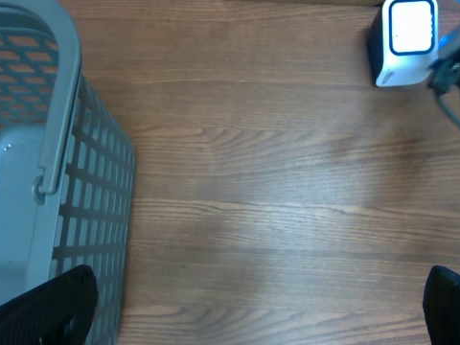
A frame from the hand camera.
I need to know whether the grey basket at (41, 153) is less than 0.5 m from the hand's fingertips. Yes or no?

yes

